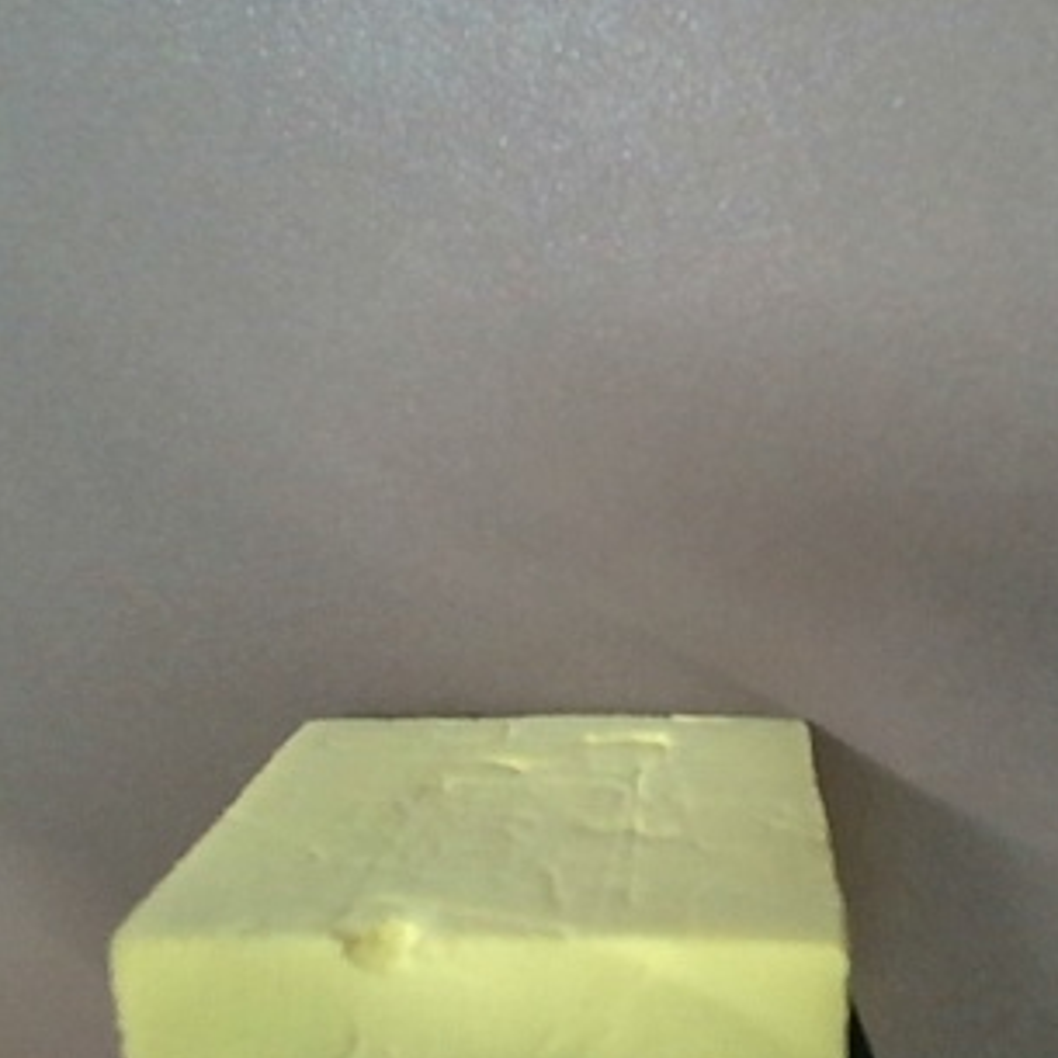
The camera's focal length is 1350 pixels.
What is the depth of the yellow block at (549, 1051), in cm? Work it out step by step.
Physical size ~ 6.3 cm
Opposite edges: (126, 1051), (841, 1051)
Apparent size = 841 - 126 = 715 px
Distance from the camera = focal length * physical size / apparent size = 1350 * 6.3 / 715 = 11.9 cm
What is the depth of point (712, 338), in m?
0.16
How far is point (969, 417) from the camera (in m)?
0.15
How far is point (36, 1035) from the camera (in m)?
0.20
